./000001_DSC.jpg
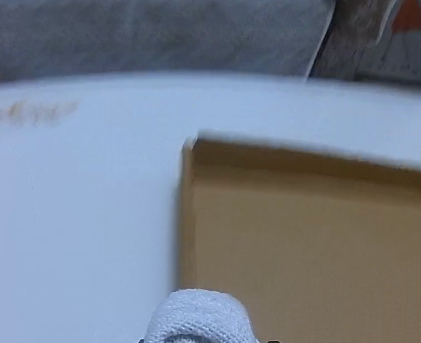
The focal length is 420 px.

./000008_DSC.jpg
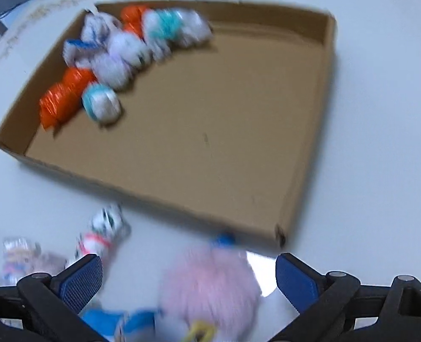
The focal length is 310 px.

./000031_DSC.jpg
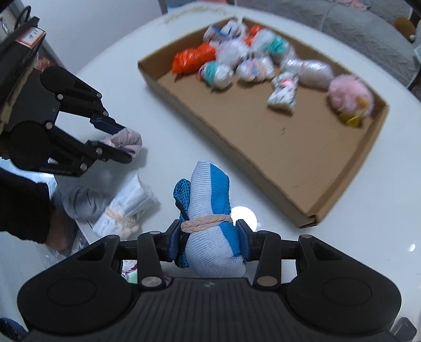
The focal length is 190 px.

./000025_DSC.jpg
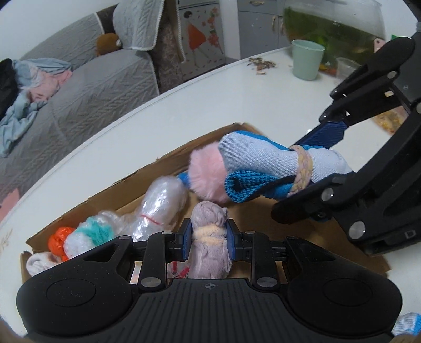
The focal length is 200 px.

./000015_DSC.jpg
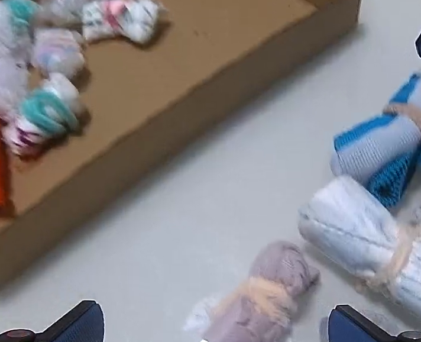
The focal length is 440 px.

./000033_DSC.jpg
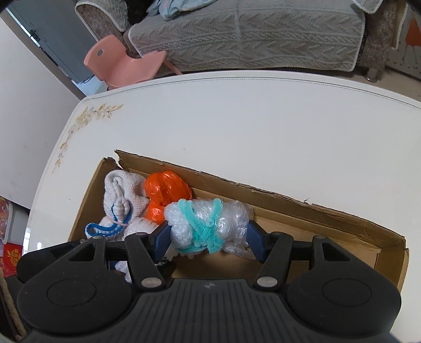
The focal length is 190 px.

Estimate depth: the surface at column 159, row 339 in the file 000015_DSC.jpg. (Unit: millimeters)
198 millimetres
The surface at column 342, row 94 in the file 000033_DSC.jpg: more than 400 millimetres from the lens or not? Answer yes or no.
no
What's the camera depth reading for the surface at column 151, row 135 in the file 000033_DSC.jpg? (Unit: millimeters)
255 millimetres
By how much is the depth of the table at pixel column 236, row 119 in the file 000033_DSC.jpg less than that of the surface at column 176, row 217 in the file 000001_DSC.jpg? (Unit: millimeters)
122 millimetres
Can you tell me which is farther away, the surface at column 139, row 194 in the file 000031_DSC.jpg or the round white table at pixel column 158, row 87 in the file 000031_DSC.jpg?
the round white table at pixel column 158, row 87 in the file 000031_DSC.jpg
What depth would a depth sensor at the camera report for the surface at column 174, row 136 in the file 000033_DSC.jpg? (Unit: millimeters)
241 millimetres
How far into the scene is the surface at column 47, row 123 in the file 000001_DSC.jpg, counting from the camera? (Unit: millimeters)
408 millimetres
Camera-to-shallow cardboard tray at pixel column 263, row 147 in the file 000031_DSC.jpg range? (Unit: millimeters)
209 millimetres
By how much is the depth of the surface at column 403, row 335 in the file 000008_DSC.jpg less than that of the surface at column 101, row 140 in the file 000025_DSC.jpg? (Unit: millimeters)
231 millimetres
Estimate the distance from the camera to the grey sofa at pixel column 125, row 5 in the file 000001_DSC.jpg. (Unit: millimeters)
847 millimetres
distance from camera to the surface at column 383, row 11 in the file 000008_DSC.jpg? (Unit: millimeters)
271 millimetres
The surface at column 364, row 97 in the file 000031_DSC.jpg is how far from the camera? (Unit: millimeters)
170 millimetres
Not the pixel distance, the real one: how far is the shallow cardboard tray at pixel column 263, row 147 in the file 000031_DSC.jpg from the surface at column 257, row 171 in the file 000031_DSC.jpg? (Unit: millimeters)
50 millimetres
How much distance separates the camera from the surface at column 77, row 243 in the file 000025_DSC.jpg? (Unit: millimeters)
128 millimetres
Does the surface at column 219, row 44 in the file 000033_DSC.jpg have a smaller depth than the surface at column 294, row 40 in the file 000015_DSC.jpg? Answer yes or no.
no
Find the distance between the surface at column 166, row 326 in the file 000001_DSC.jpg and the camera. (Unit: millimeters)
120 millimetres
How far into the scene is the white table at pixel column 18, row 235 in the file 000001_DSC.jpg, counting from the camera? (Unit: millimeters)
310 millimetres
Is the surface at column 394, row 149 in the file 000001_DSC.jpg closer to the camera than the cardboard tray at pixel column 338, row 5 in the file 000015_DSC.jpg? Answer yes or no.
no
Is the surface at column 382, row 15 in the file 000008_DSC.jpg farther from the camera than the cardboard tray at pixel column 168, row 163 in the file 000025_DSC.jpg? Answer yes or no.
yes
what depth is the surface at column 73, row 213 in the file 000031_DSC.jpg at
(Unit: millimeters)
199 millimetres
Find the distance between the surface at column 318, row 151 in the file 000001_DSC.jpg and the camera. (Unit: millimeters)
361 millimetres
